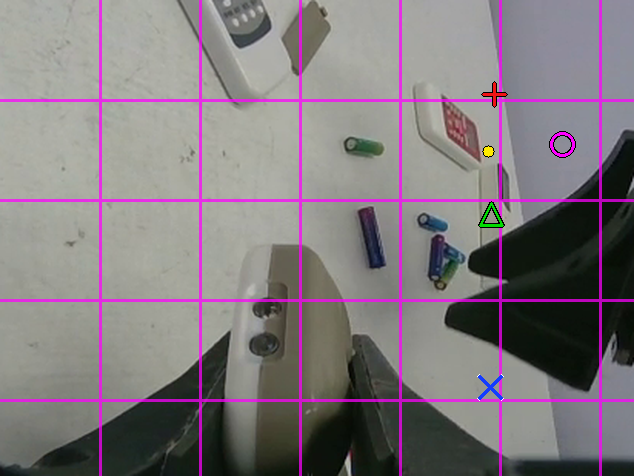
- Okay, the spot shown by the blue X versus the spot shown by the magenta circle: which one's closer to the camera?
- The spot shown by the blue X, it seems.
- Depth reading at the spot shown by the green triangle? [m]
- Around 0.649 m.
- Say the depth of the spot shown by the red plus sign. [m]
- Maybe 0.817 m.
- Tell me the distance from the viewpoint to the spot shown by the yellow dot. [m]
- That's 0.736 m.
